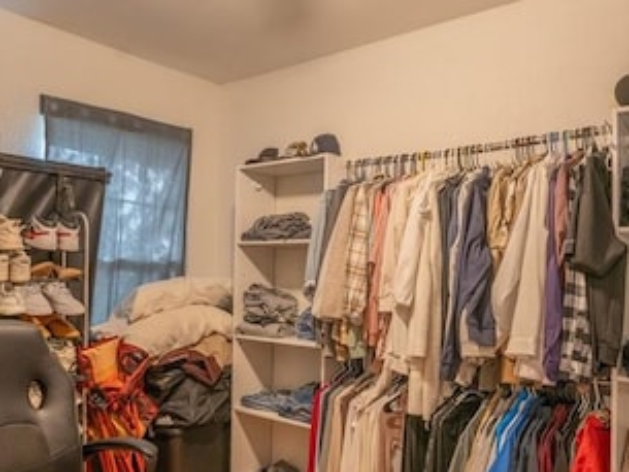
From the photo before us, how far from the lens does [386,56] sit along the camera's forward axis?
3.01 meters

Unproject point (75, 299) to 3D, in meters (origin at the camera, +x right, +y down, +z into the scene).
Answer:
(-1.11, 0.31, 2.66)

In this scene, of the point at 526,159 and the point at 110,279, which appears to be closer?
the point at 526,159

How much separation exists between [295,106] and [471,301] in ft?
6.02

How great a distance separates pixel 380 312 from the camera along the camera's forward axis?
2.36m

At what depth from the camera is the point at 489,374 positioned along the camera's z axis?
92.9 inches

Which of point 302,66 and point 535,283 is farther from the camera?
point 302,66

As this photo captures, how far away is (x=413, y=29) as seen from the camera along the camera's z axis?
9.53 feet

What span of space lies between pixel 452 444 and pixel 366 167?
145 centimetres

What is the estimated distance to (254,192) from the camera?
323cm

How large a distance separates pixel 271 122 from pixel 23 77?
1.34 meters

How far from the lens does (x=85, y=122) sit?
3.17 meters

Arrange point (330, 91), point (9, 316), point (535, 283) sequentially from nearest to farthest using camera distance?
point (535, 283) → point (9, 316) → point (330, 91)

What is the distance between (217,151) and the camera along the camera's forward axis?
3.86 meters

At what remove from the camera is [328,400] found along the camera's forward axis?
2.53 metres

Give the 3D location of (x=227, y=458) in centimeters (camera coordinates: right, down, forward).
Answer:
(-47, 125, 306)

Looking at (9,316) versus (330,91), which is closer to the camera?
(9,316)

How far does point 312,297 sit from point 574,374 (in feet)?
3.98

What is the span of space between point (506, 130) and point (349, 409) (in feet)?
4.76

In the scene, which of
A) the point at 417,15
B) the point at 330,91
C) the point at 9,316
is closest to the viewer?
the point at 9,316

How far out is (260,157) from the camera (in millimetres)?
3147

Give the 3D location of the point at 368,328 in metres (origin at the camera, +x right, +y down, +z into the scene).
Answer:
(0.24, 0.41, 2.41)

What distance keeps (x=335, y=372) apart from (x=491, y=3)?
6.19 feet
